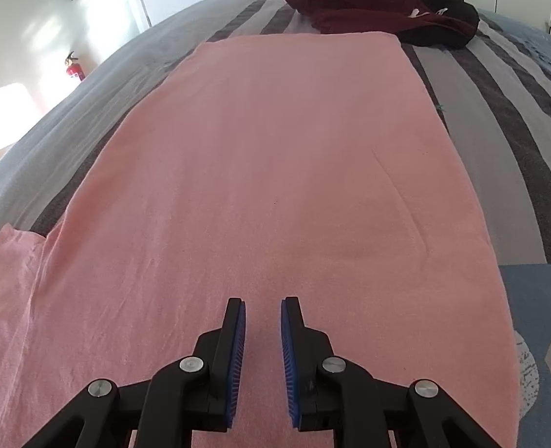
Operator: how far between the maroon garment at column 383, row 3 and the pink T-shirt at column 276, row 193
In m, please.
Robot: 0.451 meters.
Operator: How much distance separates the camera from the pink T-shirt at column 276, row 193 (m)?
Robot: 0.179 meters.
Operator: For this image, determine the depth of pixel column 484, row 369. In m, please.
Robot: 0.099 meters.
